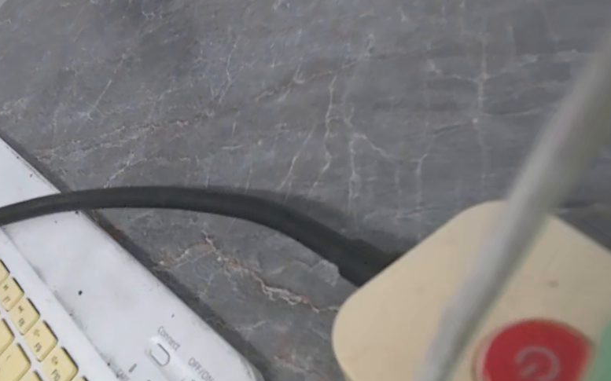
**the spot at pixel (467, 87) vs the spot at pixel (95, 115), which is further away**
Farther: the spot at pixel (95, 115)

**Which is the closer of the two, the spot at pixel (265, 337) or the spot at pixel (566, 37)?**
The spot at pixel (265, 337) is nearer the lens.

**What's the z-distance of the spot at pixel (289, 246) from the camera?**
About 157 millimetres from the camera.

**Camera-to-spot at pixel (207, 289) range?**
Around 158 millimetres.

**Tell me the distance from the viewpoint to the spot at pixel (393, 353).**
About 95 millimetres.

**Give the 3D distance separating the spot at pixel (207, 289) and the spot at pixel (95, 115).**
About 130 millimetres, straight-line.

**What's the length of the vector from the spot at pixel (467, 87) to the spot at pixel (289, 246)?**
Somewhere around 67 millimetres.

